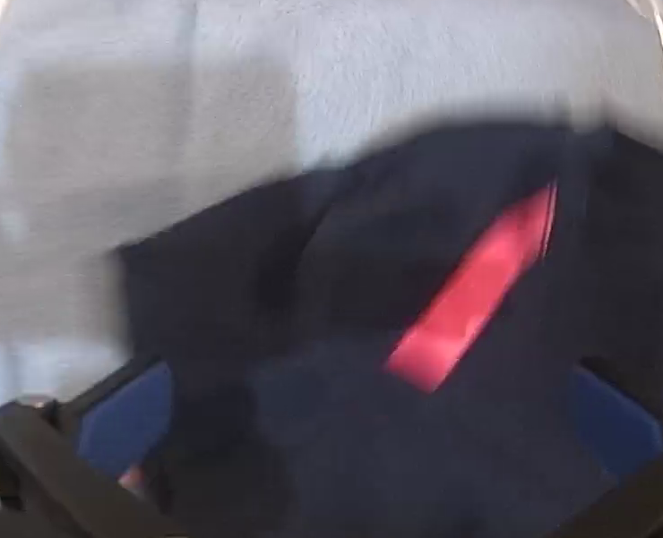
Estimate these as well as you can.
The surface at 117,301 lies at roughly 0.252 m from the camera.
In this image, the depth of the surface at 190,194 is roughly 0.261 m.
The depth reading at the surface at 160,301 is 0.251 m.
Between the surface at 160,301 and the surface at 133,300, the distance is 0.011 m.
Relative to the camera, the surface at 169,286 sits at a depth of 0.252 m.
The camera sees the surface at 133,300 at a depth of 0.251 m.
